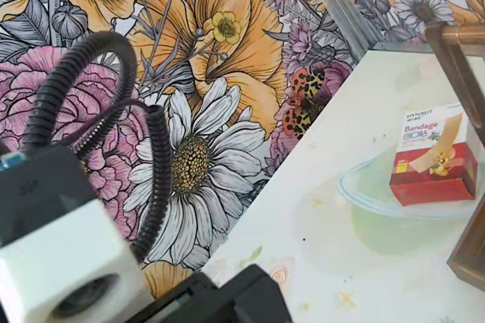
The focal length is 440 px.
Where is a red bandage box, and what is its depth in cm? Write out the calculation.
Pixel: (435, 159)
Edge pixels: (428, 109), (437, 201)
Apparent size = √((437 - 428)² + (201 - 109)²) = 92 px
Actual size ≈ 12.9 cm
Distance = focal length × actual size / apparent size = 440 × 12.9 / 92 = 61.7 cm
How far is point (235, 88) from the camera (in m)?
0.874
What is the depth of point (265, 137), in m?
0.923
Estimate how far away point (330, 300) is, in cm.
60.3
